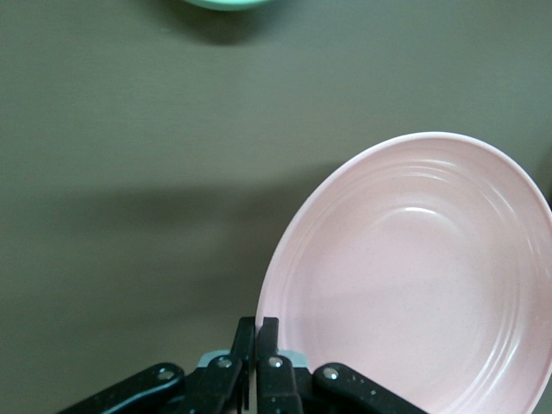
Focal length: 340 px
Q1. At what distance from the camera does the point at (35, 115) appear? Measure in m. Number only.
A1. 0.221

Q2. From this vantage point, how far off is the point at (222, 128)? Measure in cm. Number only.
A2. 25.2

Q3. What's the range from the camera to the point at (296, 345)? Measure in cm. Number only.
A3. 17.4

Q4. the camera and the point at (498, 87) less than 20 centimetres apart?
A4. No

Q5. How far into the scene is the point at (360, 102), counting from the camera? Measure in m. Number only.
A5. 0.275

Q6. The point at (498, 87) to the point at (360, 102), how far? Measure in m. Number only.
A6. 0.139

